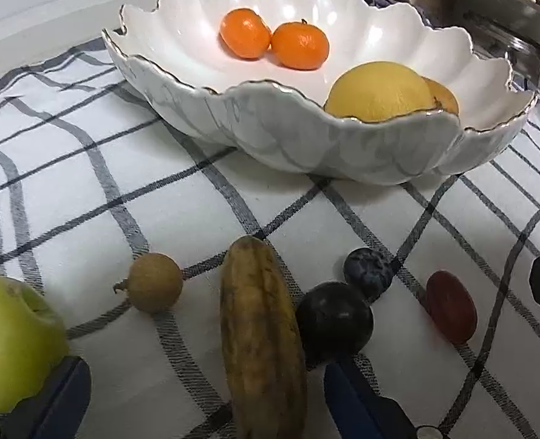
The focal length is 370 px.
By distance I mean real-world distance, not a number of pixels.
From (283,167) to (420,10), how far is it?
0.492 metres

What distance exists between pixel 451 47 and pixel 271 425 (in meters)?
0.322

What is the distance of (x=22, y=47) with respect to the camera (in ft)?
1.034

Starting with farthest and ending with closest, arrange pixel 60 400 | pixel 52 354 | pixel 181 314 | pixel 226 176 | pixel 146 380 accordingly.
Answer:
pixel 226 176 → pixel 181 314 → pixel 146 380 → pixel 52 354 → pixel 60 400

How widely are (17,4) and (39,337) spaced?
0.400 m

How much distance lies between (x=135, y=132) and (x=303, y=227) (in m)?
0.128

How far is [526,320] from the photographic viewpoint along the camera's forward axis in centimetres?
15.5

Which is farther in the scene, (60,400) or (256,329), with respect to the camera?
(256,329)

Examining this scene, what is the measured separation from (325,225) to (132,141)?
0.428 ft

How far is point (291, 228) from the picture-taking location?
180 millimetres

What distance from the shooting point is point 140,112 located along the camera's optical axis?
0.247 meters

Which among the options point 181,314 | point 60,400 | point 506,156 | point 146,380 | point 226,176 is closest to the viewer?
point 60,400

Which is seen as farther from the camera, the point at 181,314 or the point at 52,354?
the point at 181,314

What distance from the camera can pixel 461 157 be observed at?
0.166 meters

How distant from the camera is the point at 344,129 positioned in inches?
5.43

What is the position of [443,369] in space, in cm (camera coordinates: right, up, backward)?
(7.4, -5.8, -13.5)

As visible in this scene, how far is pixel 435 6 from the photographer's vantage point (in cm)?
50.0

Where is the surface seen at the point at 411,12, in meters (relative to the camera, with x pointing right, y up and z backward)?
(0.141, 0.197, -0.300)

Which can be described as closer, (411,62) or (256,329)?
(256,329)

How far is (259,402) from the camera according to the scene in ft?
0.314

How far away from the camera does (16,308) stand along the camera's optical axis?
0.093m

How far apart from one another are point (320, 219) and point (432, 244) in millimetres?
62

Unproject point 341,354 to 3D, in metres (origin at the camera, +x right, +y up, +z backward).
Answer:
(0.027, -0.047, -0.127)
